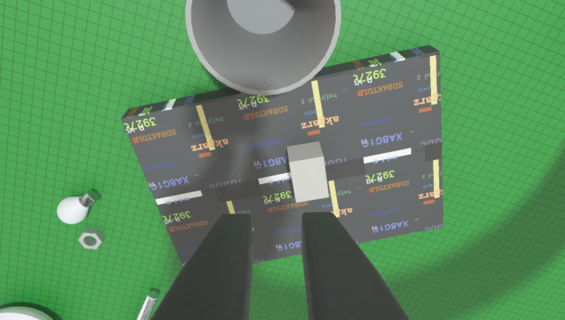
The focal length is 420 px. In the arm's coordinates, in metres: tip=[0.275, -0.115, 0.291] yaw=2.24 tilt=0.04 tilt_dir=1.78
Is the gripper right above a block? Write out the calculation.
Block: pixel (308, 171)
Spot straight below the gripper: (262, 19)
Error right in the picture: about 0.033 m
Error up in the picture: about -0.111 m
Picture right, in the arm's axes = (cos(yaw), sin(yaw)) = (cos(2.24), sin(2.24)) = (-0.620, 0.784)
Picture up, in the arm's axes = (-sin(yaw), cos(yaw)) = (-0.784, -0.620)
Move = error right * picture right + error up * picture up = 0.033 * (-0.620, 0.784) + (-0.111) * (-0.784, -0.620) = (0.067, 0.095) m
New position = tip + move = (0.275, -0.115) + (0.067, 0.095) = (0.342, -0.020) m
Distance to move = sqrt(0.067^2 + 0.095^2) = 0.116 m
Lined up (within 0.02 m)? 0.116 >= 0.02, so no
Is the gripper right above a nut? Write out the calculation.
Nut: pixel (89, 241)
Spot straight below the gripper: (262, 19)
Error right in the picture: about -0.179 m
Error up in the picture: about -0.209 m
Picture right, in the arm's axes = (cos(yaw), sin(yaw)) = (cos(2.24), sin(2.24)) = (-0.620, 0.784)
Picture up, in the arm's axes = (-sin(yaw), cos(yaw)) = (-0.784, -0.620)
Move = error right * picture right + error up * picture up = -0.179 * (-0.620, 0.784) + (-0.209) * (-0.784, -0.620) = (0.275, -0.011) m
New position = tip + move = (0.275, -0.115) + (0.275, -0.011) = (0.550, -0.126) m
Distance to move = sqrt(0.275^2 + (-0.011)^2) = 0.275 m
Lined up (within 0.02 m)? 0.275 >= 0.02, so no
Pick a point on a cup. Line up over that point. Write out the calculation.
Cup: pixel (263, 41)
Spot straight below the gripper: (262, 19)
Error right in the picture: about 0.001 m
Error up in the picture: about -0.013 m
Picture right, in the arm's axes = (cos(yaw), sin(yaw)) = (cos(2.24), sin(2.24)) = (-0.620, 0.784)
Picture up, in the arm's axes = (-sin(yaw), cos(yaw)) = (-0.784, -0.620)
Move = error right * picture right + error up * picture up = 0.001 * (-0.620, 0.784) + (-0.013) * (-0.784, -0.620) = (0.010, 0.009) m
New position = tip + move = (0.275, -0.115) + (0.010, 0.009) = (0.285, -0.106) m
Distance to move = sqrt(0.010^2 + 0.009^2) = 0.013 m
Lined up before the move (within 0.02 m)? 0.013 < 0.02, so yes
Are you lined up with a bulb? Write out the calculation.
Bulb: pixel (76, 207)
Spot straight below the gripper: (262, 19)
Error right in the picture: about -0.174 m
Error up in the picture: about -0.157 m
Picture right, in the arm's axes = (cos(yaw), sin(yaw)) = (cos(2.24), sin(2.24)) = (-0.620, 0.784)
Picture up, in the arm's axes = (-sin(yaw), cos(yaw)) = (-0.784, -0.620)
Move = error right * picture right + error up * picture up = -0.174 * (-0.620, 0.784) + (-0.157) * (-0.784, -0.620) = (0.231, -0.039) m
New position = tip + move = (0.275, -0.115) + (0.231, -0.039) = (0.506, -0.154) m
Distance to move = sqrt(0.231^2 + (-0.039)^2) = 0.234 m
Lined up (within 0.02 m)? 0.234 >= 0.02, so no
